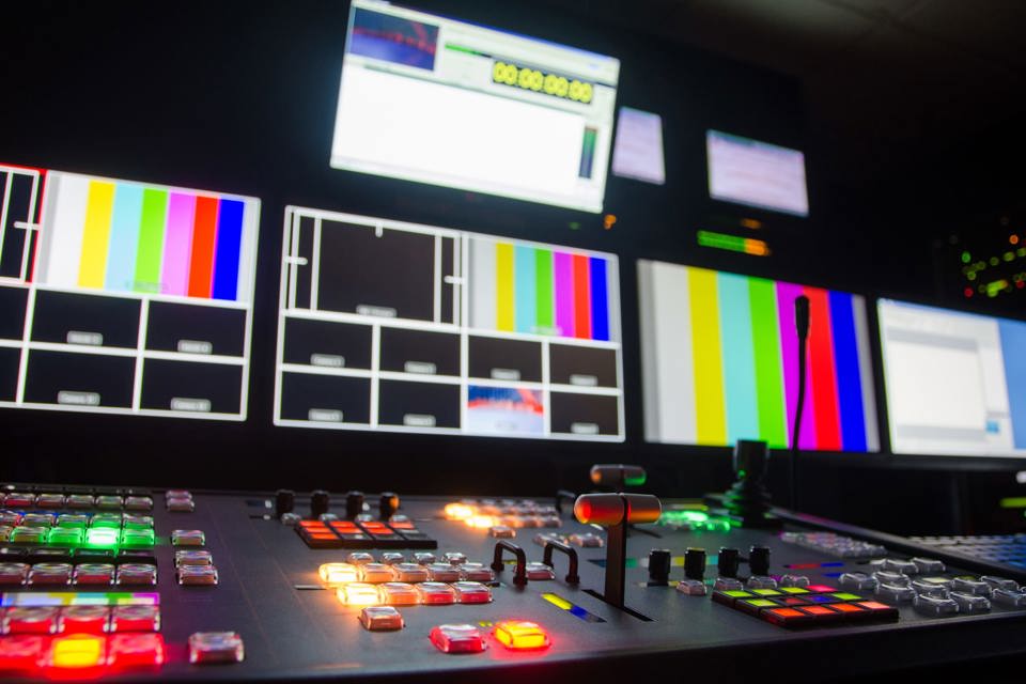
Between the small monitor at (751, 361) and the screen split into quadrants at (445, 332), the distance is 0.60 m.
Measured from the camera, the point at (513, 177) sits behind the screen split into quadrants at (445, 332) by 0.27 m.
The camera's distance to the small monitor at (751, 361) comes out to 1.79 m.
Along the camera's viewing axis, the point at (248, 372) is 1.44 m out.
Looking through the camera, the point at (886, 512) is about 2.06 m away.
The camera sees the point at (671, 426) at a depth of 1.69 m.
Going straight from the point at (886, 512) to the point at (513, 177) covers 1.08 m.
